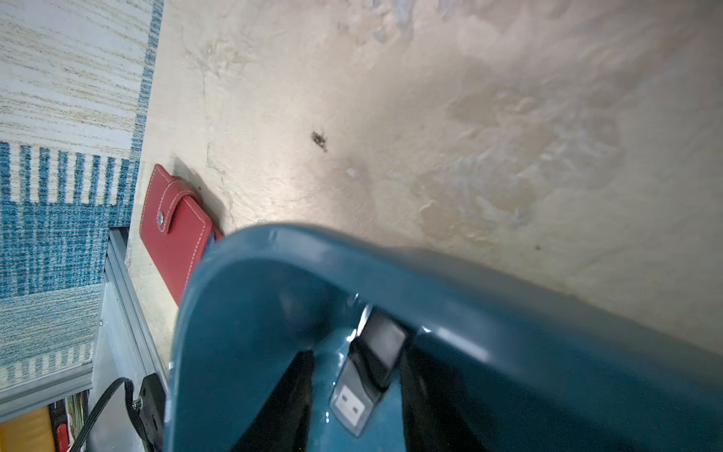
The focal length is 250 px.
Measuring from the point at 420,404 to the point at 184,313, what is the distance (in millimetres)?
69

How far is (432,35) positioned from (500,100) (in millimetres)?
36

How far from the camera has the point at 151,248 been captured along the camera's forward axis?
0.22m

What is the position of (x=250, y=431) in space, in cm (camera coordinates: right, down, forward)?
(-2.5, 4.6, 6.1)

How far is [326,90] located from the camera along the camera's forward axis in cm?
12.4

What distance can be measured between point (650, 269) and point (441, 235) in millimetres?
51

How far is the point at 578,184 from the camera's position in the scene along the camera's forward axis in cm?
7.0

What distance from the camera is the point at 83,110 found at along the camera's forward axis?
28.7 centimetres

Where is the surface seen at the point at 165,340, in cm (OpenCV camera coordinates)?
(-19.4, 11.0, 25.6)

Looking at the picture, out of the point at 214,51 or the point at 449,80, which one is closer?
the point at 449,80

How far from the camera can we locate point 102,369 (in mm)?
404

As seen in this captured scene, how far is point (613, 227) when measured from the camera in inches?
2.59

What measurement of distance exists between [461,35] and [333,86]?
0.189 feet

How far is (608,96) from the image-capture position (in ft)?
0.22

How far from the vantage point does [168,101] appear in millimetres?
234

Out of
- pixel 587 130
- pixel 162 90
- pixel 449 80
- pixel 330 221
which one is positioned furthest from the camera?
pixel 162 90

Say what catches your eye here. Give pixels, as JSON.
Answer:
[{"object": "usb flash drive", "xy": [367, 372]}]

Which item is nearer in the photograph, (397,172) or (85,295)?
(397,172)
